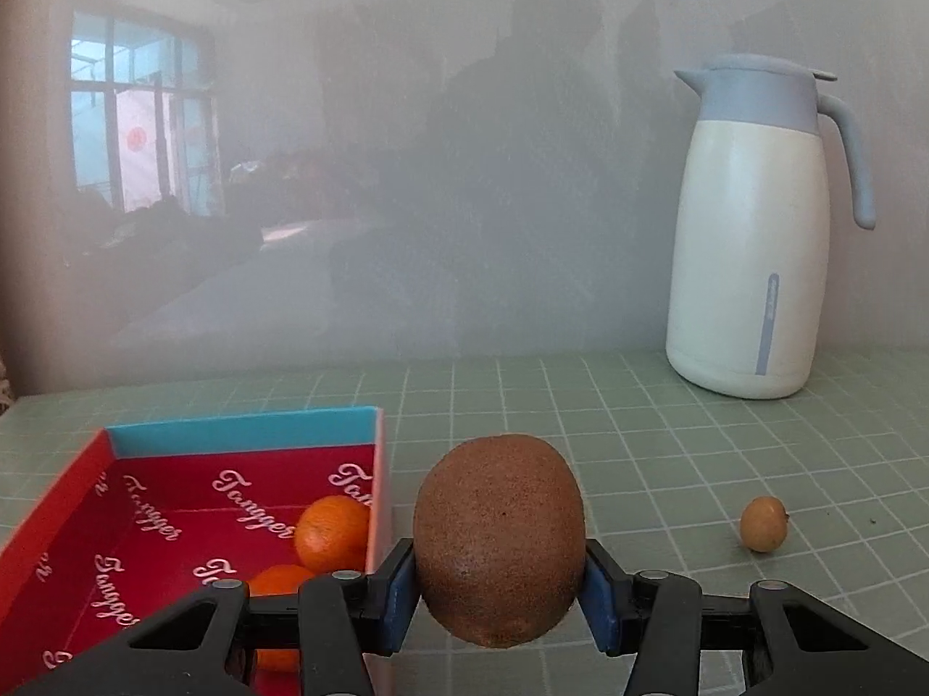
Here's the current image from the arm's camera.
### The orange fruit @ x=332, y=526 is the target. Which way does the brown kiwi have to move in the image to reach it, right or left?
Left.

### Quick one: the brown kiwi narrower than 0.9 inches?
No.

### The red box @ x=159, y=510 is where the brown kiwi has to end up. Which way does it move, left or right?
Left.

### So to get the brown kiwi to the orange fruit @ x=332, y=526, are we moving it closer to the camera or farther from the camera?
Farther.

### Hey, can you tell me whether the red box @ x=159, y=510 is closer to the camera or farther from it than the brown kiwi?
Farther.

